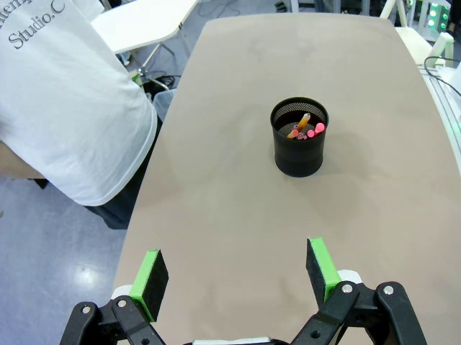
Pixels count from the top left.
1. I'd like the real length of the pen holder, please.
12.5 cm
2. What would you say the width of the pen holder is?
7.1 cm
